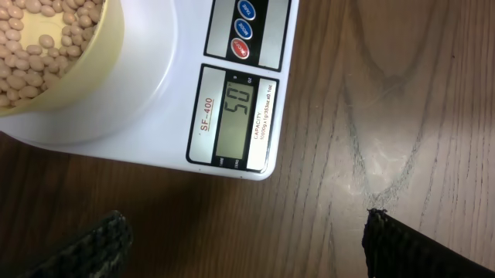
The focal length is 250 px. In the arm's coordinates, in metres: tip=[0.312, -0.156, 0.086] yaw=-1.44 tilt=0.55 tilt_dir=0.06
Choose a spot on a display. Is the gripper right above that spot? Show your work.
Display: at (236, 112)
Spot straight below the gripper: (242, 194)
Gap right in the picture ~ -0.005 m
Gap up in the picture ~ 0.059 m
Picture right, in the arm's axes = (cos(yaw), sin(yaw)) = (cos(-1.44), sin(-1.44)) = (0.130, -0.991)
Picture up, in the arm's axes = (-sin(yaw), cos(yaw)) = (0.991, 0.130)
Move = gap right * picture right + gap up * picture up = -0.005 * (0.130, -0.991) + 0.059 * (0.991, 0.130) = (0.058, 0.013) m
Target = tip + move = (0.312, -0.156) + (0.058, 0.013) = (0.370, -0.143) m
Distance to move = sqrt(0.058**2 + 0.013**2) = 0.059 m
Lined up (within 0.02 m)? 0.059 >= 0.02, so no
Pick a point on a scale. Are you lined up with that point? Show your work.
Scale: at (182, 111)
Spot straight below the gripper: (242, 194)
Gap right in the picture ~ -0.040 m
Gap up in the picture ~ 0.058 m
Picture right, in the arm's axes = (cos(yaw), sin(yaw)) = (cos(-1.44), sin(-1.44)) = (0.130, -0.991)
Picture up, in the arm's axes = (-sin(yaw), cos(yaw)) = (0.991, 0.130)
Move = gap right * picture right + gap up * picture up = -0.040 * (0.130, -0.991) + 0.058 * (0.991, 0.130) = (0.052, 0.047) m
Target = tip + move = (0.312, -0.156) + (0.052, 0.047) = (0.364, -0.109) m
Distance to move = sqrt(0.052**2 + 0.047**2) = 0.070 m
Lined up (within 0.02 m)? 0.070 >= 0.02, so no
